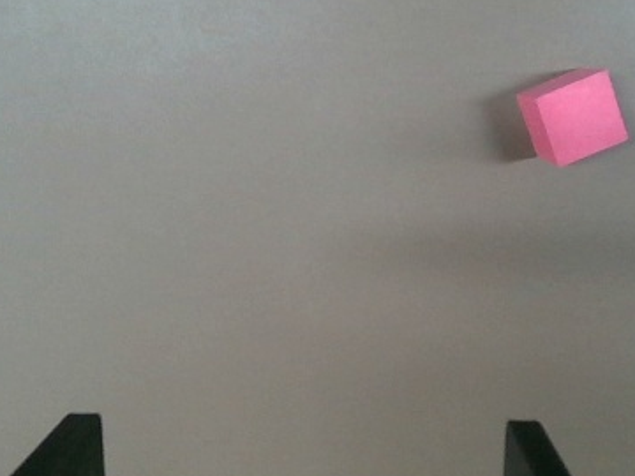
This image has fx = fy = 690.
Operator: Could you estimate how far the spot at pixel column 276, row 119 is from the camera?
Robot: approximately 23.3 inches
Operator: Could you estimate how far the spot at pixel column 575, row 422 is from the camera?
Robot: approximately 25.8 inches
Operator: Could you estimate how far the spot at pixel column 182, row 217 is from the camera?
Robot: approximately 24.3 inches
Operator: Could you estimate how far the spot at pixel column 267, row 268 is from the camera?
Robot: approximately 24.7 inches
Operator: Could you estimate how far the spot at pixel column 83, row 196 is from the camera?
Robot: approximately 24.3 inches
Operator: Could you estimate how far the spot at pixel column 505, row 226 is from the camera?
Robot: approximately 23.9 inches
